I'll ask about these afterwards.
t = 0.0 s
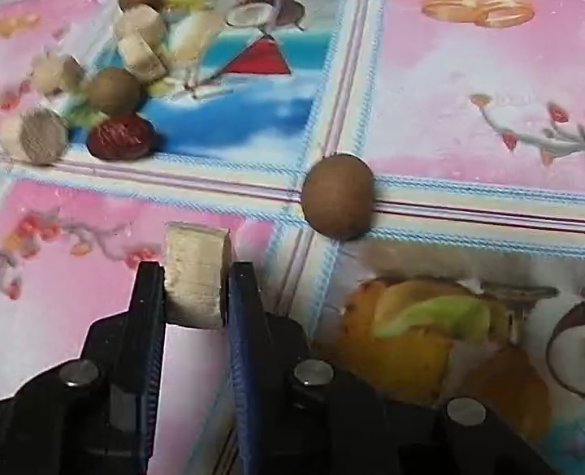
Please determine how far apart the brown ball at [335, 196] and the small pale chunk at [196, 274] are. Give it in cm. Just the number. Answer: 4.9
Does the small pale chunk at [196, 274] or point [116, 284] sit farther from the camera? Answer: point [116, 284]
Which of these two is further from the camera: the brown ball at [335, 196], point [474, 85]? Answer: point [474, 85]
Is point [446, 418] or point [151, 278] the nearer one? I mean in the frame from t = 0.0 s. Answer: point [446, 418]
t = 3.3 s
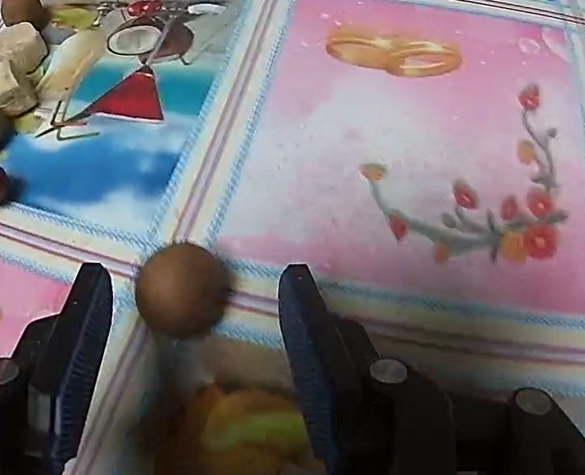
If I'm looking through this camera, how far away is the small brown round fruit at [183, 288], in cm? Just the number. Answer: 12.5
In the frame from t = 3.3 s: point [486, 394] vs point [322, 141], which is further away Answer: point [322, 141]
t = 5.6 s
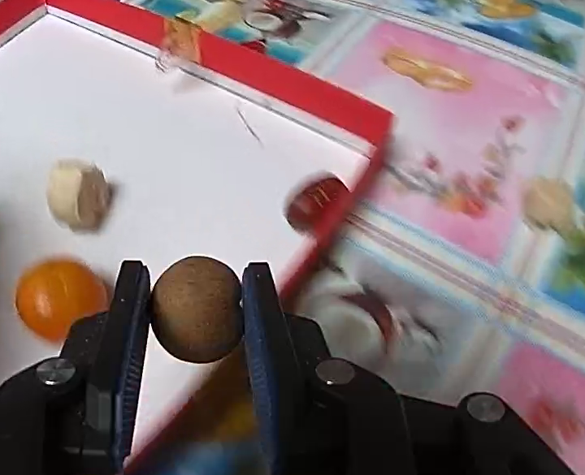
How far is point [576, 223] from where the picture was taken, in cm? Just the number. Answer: 19.8
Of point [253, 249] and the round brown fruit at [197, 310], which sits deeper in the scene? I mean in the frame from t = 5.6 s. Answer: point [253, 249]
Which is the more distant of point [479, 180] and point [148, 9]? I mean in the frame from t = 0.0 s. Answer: point [148, 9]
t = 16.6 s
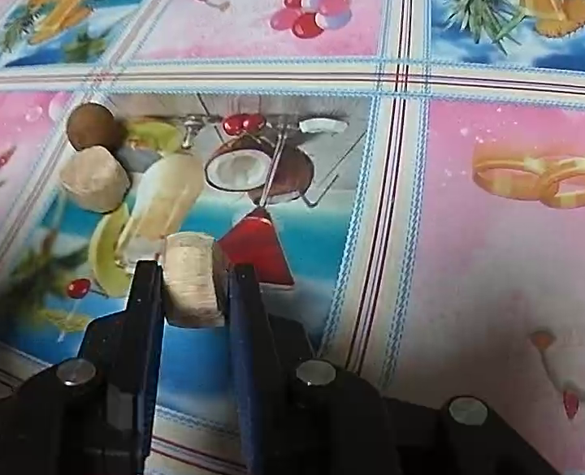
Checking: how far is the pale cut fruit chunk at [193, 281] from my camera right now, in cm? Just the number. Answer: 11.3
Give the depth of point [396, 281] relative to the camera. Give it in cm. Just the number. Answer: 14.9
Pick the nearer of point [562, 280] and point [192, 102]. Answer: point [562, 280]
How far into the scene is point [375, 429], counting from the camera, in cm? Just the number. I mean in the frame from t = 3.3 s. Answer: 7.8
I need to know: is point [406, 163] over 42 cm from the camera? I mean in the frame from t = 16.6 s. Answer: Nope
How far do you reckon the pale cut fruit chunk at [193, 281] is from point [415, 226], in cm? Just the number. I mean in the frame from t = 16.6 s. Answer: 7.7
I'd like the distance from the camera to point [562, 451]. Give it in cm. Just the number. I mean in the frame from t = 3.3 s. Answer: 6.8
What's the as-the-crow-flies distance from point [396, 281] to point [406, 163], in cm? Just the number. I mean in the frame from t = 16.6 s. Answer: 4.4
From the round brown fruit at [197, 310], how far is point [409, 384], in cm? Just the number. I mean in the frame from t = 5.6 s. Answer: 9.3
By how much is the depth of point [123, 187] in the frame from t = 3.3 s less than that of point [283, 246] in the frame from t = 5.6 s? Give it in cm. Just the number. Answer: 3.6
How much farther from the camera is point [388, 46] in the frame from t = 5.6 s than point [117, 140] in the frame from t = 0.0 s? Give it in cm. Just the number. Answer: 9.0
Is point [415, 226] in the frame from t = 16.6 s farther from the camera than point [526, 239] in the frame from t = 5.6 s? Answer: Nope
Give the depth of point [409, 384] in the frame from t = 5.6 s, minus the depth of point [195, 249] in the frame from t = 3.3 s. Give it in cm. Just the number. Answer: 3.5
